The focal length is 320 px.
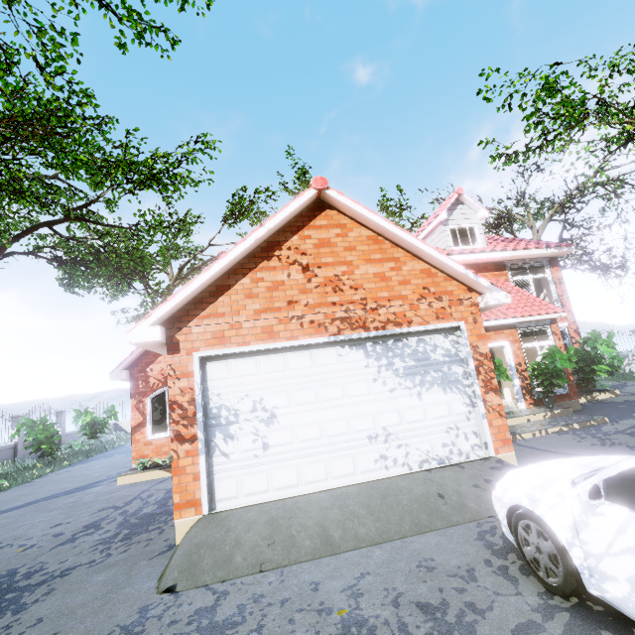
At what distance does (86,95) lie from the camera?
452 inches

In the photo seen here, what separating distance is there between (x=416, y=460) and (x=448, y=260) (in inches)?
151

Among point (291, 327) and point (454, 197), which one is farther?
point (454, 197)

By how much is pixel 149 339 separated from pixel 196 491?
253 centimetres

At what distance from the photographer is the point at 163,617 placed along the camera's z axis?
128 inches

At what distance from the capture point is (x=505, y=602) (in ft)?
9.21

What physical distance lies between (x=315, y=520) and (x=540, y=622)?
2.75m

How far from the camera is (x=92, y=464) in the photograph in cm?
1346

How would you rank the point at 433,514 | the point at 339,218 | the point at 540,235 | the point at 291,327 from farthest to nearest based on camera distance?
the point at 540,235, the point at 339,218, the point at 291,327, the point at 433,514

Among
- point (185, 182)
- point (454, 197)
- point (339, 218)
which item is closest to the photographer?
point (339, 218)

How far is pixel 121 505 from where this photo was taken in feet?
23.7

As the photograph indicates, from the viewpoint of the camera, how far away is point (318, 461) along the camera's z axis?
18.0ft

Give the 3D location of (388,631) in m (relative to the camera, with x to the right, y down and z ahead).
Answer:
(0.60, 2.65, 2.68)

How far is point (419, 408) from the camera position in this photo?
5961 mm

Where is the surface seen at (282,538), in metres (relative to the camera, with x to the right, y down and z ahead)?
(-0.48, 2.98, 4.29)

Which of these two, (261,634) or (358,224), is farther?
(358,224)

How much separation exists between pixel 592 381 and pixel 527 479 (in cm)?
1221

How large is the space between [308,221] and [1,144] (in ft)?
52.7

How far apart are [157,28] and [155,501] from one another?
12364mm

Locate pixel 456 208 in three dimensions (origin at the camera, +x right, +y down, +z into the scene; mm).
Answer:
(6222, -4849, 14172)

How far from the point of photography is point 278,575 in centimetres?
368

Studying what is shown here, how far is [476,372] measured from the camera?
6172 millimetres

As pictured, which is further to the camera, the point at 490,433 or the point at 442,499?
the point at 490,433
